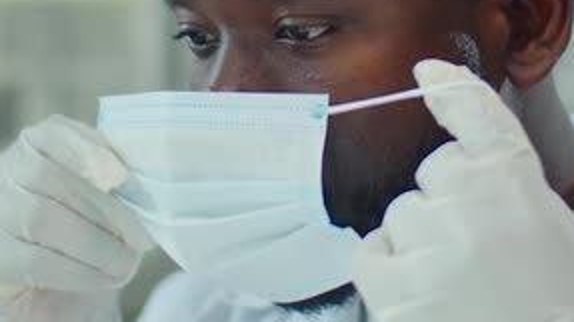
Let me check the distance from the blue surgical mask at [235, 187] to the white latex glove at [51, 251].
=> In the real scene, the blue surgical mask at [235, 187] and the white latex glove at [51, 251] are separated by 89 mm, point to point.
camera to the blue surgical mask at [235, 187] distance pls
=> The range from the camera to the blue surgical mask at [235, 187] is 866 mm.
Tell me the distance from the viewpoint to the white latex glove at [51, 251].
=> The depth at the white latex glove at [51, 251] is 888 mm.
